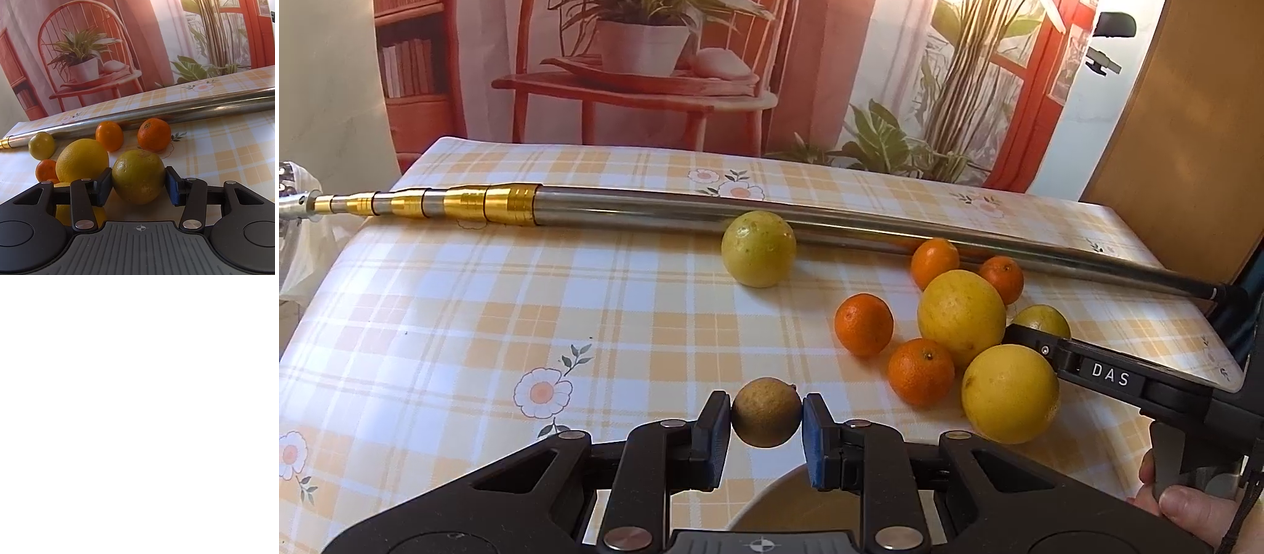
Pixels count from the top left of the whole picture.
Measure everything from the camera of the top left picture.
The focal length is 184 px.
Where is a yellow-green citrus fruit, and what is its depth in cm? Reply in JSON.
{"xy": [138, 176], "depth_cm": 11.8}
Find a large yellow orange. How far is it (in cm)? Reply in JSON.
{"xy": [82, 161], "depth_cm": 17.2}
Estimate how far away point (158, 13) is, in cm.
51.2
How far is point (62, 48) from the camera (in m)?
0.659
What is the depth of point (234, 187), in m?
0.081
